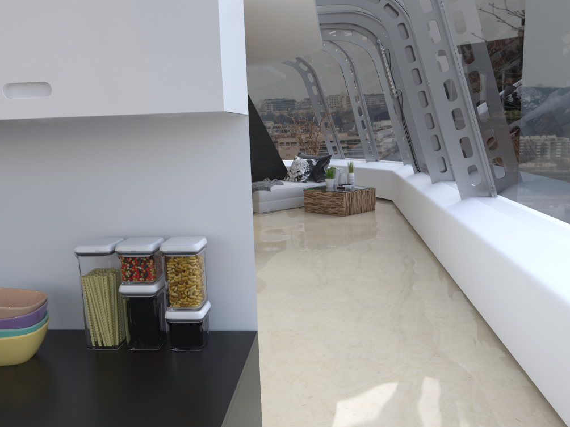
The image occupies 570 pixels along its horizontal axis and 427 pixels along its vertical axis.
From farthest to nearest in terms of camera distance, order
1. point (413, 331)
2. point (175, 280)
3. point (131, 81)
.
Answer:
point (413, 331), point (175, 280), point (131, 81)

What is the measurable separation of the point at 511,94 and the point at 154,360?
338 centimetres

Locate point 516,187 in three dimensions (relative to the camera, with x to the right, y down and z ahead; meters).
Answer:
(1.98, -0.22, 4.29)

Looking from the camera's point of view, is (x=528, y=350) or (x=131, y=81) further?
(x=528, y=350)

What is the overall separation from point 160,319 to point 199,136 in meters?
0.55

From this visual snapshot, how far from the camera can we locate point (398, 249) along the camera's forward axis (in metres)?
6.07

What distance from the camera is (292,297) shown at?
4477 mm

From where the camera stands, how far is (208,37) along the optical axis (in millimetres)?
1118

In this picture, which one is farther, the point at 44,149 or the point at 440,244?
the point at 440,244

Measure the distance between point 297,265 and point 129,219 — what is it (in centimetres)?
406

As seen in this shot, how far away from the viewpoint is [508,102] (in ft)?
12.7

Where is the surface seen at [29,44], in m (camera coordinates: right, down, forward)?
(-0.59, -0.39, 1.16)

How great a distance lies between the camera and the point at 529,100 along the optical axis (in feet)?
11.3

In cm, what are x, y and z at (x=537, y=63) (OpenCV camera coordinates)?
(158, -94, 314)

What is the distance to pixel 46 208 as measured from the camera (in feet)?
5.21

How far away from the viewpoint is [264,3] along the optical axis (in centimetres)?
571

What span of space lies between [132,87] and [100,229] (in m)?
0.60

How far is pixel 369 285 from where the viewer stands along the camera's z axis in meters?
4.74

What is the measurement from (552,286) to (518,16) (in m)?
1.75

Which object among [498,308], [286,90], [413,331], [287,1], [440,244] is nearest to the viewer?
[498,308]

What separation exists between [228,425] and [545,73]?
9.55 ft

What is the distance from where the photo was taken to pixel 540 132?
11.2ft

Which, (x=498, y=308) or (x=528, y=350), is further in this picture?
(x=498, y=308)
